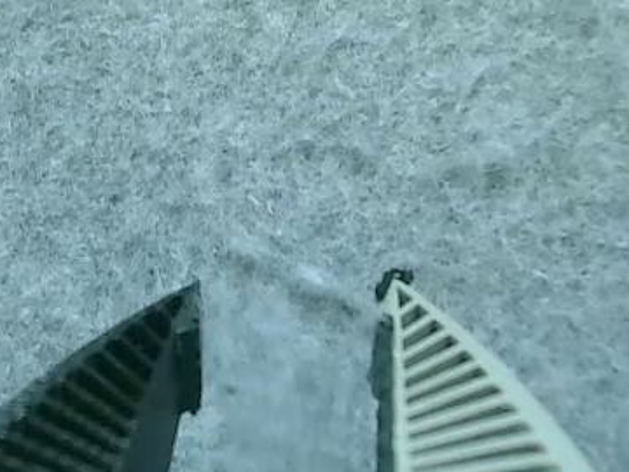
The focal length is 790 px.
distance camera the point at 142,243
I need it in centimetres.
The point at 142,243 has a depth from the camera of 17.4 cm.
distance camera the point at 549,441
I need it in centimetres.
The point at 549,441 has a depth from the camera of 9.6 cm.
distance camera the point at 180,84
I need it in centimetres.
The point at 180,84 has a depth from the camera of 18.2 cm.
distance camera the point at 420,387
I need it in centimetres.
The point at 420,387 has a depth from the camera of 10.8 cm.
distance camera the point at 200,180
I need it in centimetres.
The point at 200,180 has a depth from the camera of 17.5 cm.
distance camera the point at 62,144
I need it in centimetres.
The point at 62,144 has a depth from the camera of 18.5 cm.
